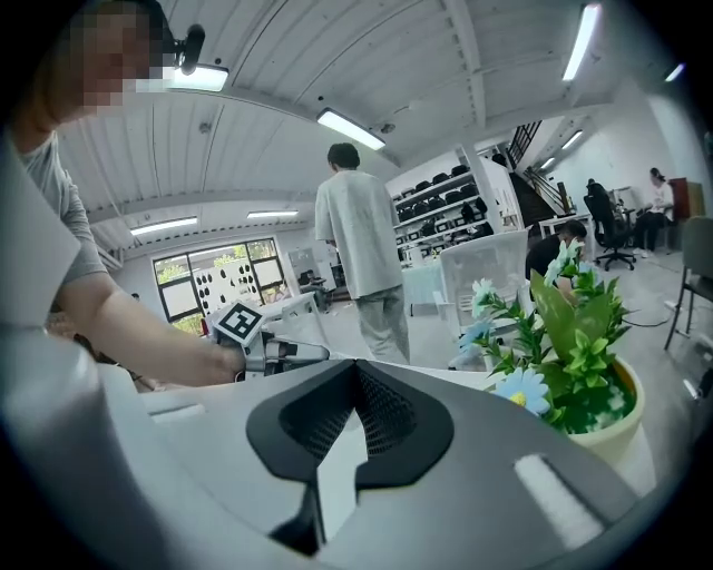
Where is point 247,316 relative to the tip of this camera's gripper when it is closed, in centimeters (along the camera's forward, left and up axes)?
(13.5, 17.4, -0.5)

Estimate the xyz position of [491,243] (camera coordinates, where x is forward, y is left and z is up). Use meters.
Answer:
(0.641, -0.604, 0.172)

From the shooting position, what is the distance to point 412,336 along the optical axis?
1.77 metres

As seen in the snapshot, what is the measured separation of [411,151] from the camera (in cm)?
299.2

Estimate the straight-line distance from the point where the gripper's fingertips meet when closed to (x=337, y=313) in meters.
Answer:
3.68

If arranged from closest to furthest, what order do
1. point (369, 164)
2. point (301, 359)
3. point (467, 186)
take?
point (301, 359), point (467, 186), point (369, 164)

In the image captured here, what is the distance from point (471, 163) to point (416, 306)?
2.88 metres

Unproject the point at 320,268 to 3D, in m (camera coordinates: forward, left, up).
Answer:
(5.618, 1.318, 0.411)

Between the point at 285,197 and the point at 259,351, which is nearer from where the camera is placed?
the point at 259,351

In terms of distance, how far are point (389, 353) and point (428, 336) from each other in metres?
1.02

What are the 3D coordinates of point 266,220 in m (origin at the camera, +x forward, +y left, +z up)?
(4.474, 2.734, 1.779)

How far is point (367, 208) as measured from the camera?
808mm

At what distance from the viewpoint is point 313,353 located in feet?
0.87

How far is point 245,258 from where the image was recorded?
446.0cm

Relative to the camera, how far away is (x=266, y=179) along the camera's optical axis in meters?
2.58

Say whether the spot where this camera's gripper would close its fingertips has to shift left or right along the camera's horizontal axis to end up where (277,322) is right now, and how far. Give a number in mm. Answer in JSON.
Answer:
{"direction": "left", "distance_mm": 644}

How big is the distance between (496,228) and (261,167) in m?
3.99

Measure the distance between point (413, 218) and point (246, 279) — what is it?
4.74 metres

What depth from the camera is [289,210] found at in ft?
11.77

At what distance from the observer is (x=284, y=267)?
502.3cm

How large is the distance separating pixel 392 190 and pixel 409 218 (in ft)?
20.30

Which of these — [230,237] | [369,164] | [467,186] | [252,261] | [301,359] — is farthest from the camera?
[252,261]

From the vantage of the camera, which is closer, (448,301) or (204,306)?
(448,301)

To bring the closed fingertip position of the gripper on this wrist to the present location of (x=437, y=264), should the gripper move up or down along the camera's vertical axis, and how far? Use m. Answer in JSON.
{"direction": "up", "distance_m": 0.249}

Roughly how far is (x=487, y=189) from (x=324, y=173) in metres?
3.09

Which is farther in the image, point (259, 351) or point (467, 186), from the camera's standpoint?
point (467, 186)

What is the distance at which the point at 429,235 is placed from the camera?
3.07m
